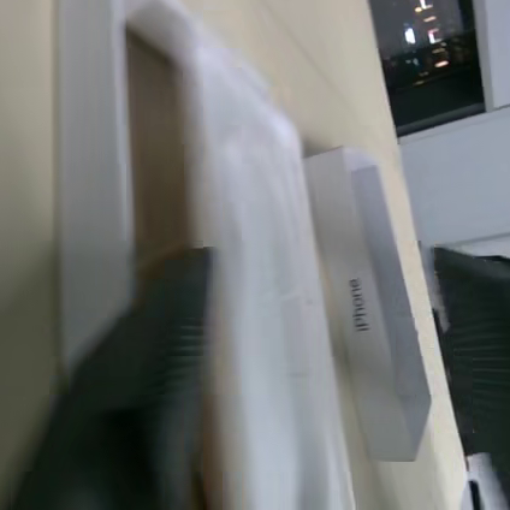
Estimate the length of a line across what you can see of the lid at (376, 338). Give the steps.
True size ≈ 19.0 cm
Opposite edges: (332, 151), (405, 461)
Apparent size = sqrt((405 - 332)^2 + (461 - 151)^2) = 318 px
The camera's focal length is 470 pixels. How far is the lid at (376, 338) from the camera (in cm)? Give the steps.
Distance = focal length * true size / apparent size = 470 * 19.0 / 318 = 28.1 cm
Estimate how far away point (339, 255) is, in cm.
28.9
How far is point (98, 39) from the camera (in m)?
0.117
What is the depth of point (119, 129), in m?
0.109
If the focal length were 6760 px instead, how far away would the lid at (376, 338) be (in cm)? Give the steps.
Distance = focal length * true size / apparent size = 6760 * 19.0 / 318 = 403.9 cm
